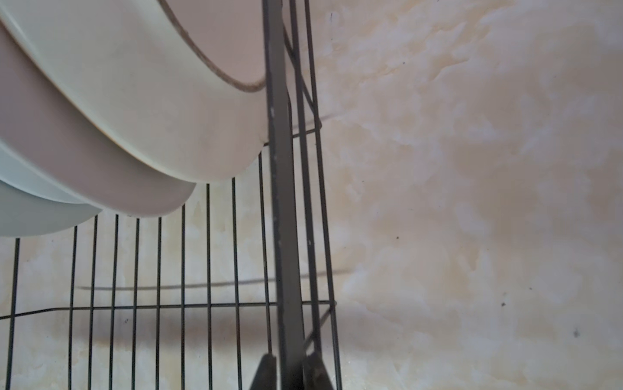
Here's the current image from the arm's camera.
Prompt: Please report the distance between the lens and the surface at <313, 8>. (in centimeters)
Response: 26.5 cm

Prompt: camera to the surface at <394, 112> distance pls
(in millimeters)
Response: 232 mm

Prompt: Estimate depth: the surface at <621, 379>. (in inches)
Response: 6.8 in

